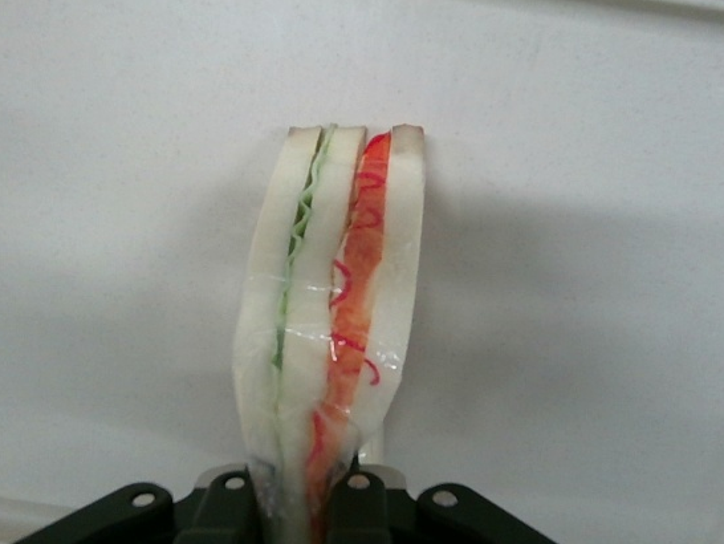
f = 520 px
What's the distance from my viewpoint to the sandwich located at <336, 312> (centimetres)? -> From where the picture was taken, the sandwich located at <336, 312> is about 13.9 centimetres away.
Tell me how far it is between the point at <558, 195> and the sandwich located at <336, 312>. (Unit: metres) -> The distance from the point at <558, 195> to the sandwich located at <336, 312> is 0.101 metres.
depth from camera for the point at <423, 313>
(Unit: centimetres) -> Looking through the camera, the point at <423, 313> is about 20.5 centimetres away.
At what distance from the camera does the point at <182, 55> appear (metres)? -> The point at <182, 55> lies at roughly 0.179 metres from the camera.
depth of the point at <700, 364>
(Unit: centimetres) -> From the lens, the point at <700, 364> is about 20.7 centimetres away.
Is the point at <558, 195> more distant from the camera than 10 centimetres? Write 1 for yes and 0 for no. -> 1
